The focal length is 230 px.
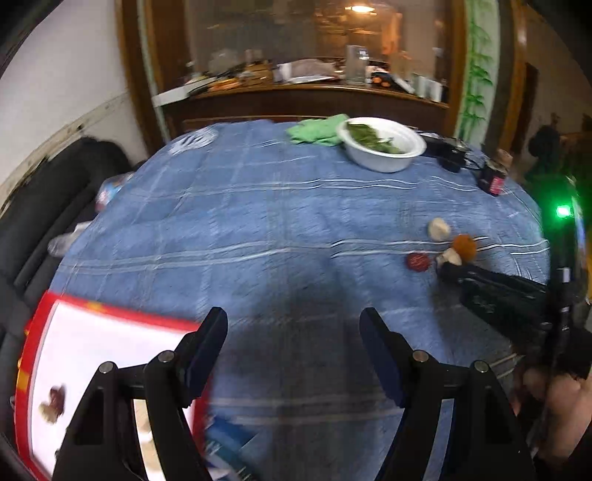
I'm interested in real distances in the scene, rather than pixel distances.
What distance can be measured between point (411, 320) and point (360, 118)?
1.115ft

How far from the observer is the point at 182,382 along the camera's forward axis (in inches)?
2.43

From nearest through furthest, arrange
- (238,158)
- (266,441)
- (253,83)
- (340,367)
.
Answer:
(266,441), (340,367), (238,158), (253,83)

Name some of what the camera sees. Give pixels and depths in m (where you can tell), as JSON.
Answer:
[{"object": "date", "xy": [56, 398]}, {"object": "black sofa", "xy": [44, 207]}, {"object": "green cloth", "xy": [315, 131], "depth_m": 0.407}, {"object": "red tray", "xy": [41, 315]}]

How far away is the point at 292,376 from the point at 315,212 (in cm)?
16.4

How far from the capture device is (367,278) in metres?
0.195

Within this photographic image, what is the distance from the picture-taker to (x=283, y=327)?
0.559 feet

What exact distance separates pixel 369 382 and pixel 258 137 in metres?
0.455

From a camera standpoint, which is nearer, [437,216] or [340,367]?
[340,367]

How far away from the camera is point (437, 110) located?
50.3 cm

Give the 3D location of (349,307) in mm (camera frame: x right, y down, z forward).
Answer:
(45, 46, 177)

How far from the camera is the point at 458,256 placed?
181 mm

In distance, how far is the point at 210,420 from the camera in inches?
4.73

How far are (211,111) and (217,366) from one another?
2.858 ft

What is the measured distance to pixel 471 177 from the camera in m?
0.322

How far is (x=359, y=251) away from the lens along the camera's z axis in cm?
21.5

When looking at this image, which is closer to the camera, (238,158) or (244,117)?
(238,158)

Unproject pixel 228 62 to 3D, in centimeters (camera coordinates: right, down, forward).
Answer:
(-28.6, -82.0, 71.6)
